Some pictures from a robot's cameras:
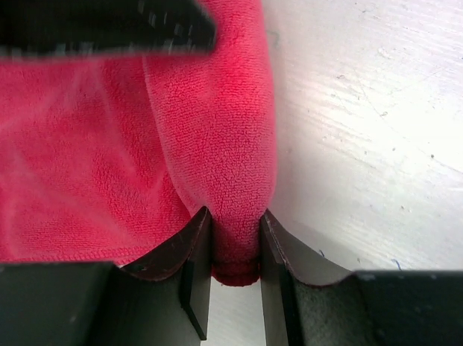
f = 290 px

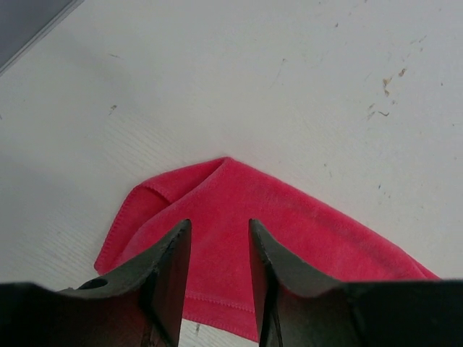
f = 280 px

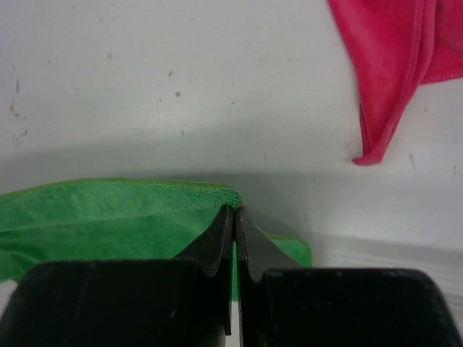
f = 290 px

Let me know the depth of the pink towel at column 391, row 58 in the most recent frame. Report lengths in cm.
Its depth is about 27.3cm.
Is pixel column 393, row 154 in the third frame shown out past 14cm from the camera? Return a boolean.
true
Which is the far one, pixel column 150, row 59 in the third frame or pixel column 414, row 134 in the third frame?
Probably pixel column 150, row 59 in the third frame.
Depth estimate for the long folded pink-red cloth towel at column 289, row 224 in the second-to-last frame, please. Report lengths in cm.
About 28.6cm.
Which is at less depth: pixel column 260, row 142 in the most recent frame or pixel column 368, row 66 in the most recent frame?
Pixel column 368, row 66 in the most recent frame.
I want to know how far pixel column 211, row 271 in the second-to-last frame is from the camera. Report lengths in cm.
It's about 26.1cm away.
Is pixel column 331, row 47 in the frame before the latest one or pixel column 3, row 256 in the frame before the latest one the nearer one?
It looks like pixel column 3, row 256 in the frame before the latest one is nearer.
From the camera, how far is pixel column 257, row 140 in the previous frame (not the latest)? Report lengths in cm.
29.0cm, roughly.
